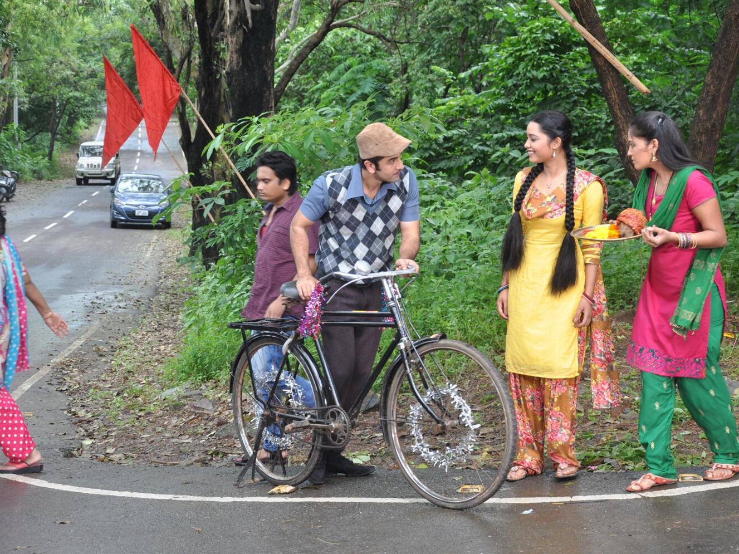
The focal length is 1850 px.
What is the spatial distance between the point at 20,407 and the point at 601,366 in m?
8.43

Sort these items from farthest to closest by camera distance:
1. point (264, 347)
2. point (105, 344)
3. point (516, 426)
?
point (105, 344), point (264, 347), point (516, 426)

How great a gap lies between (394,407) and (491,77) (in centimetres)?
2102

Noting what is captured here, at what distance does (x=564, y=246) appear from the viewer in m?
9.79

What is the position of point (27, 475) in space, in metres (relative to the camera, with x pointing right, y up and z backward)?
(-2.18, -1.27, -11.81)

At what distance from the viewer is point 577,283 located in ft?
32.2

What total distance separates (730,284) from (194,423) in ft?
18.2

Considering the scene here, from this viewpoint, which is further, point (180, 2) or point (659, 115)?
point (180, 2)

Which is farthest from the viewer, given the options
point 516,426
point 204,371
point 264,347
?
point 204,371

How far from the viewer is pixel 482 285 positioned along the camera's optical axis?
16.6 meters

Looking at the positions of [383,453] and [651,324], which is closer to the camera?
[651,324]

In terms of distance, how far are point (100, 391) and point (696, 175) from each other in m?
10.7

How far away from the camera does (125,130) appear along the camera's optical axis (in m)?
23.3

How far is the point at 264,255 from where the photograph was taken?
1168 cm

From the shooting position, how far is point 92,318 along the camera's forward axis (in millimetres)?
28076

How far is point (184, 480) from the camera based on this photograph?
11238 mm

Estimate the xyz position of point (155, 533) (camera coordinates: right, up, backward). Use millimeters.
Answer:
(-1062, -1272, -9175)

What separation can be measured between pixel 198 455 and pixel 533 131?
13.9 feet

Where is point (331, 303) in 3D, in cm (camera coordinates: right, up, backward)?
(-21, -15, -1038)

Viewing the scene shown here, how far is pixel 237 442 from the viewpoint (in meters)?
13.4

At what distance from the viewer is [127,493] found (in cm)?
1071

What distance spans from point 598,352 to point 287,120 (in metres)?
6.41

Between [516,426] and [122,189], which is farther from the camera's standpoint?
[122,189]
